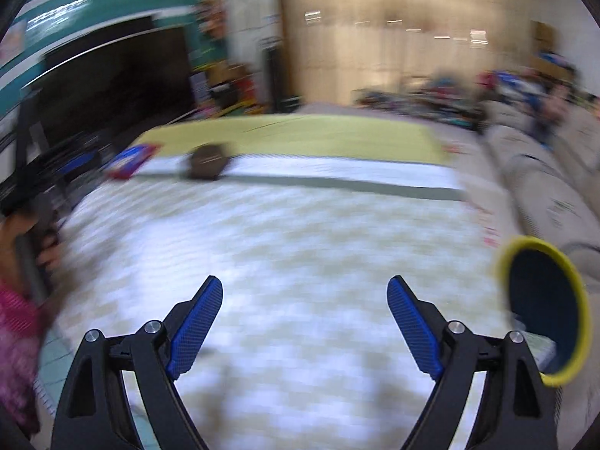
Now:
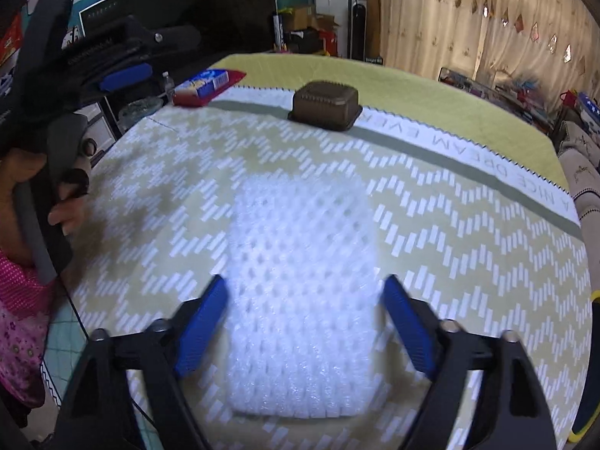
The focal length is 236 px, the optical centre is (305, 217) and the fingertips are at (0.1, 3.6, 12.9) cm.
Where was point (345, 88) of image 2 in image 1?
[216, 148]
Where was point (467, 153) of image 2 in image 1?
[313, 168]
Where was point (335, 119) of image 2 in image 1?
[210, 172]
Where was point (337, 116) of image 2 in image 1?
[211, 170]
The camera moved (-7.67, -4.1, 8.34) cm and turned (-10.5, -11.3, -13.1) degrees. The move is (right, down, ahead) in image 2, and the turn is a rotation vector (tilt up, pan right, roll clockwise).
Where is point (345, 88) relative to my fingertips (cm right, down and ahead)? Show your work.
In image 1: (216, 148)
Lens distortion: too large to triangulate
Depth ≈ 22.6 cm
Right of the camera ≈ 4.4 cm
Down from the camera ≈ -14.0 cm
From the fingertips = (right, down, depth) − fingertips = (4.4, -14.0, 22.6) − (0.1, 3.6, 12.9) = (4.3, -17.6, 9.7) cm
Would closing now pinch that exact spot? no
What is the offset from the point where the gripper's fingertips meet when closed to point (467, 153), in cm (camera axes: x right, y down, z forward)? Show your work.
In image 1: (313, 168)
Lens distortion: too large to triangulate
Depth ≈ 19.8 cm
Right of the camera ≈ 17.0 cm
Down from the camera ≈ -6.7 cm
From the fingertips = (right, down, depth) − fingertips = (17.0, -6.7, 19.8) − (0.1, 3.6, 12.9) = (16.9, -10.3, 6.9) cm
Would closing now pinch that exact spot? no
